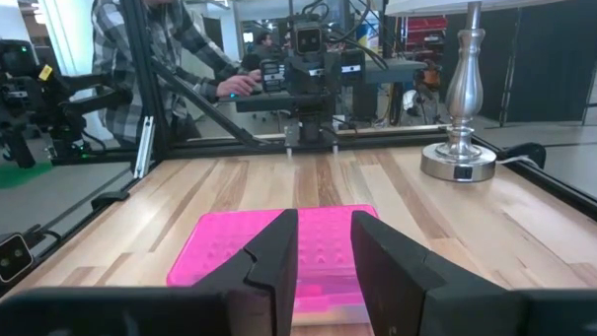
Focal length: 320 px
more distant of the box located at (322,245) / the spot at (229,5): the spot at (229,5)
camera depth of the spot at (471,47): 0.52 m
camera range to the spot at (82,176): 0.77 m
foreground pick, the spot at (269,260) vs the spot at (542,115): the spot at (269,260)
the spot at (568,170) camera depth: 2.68 m
lens-to-spot at (23,7) distance: 3.54 m
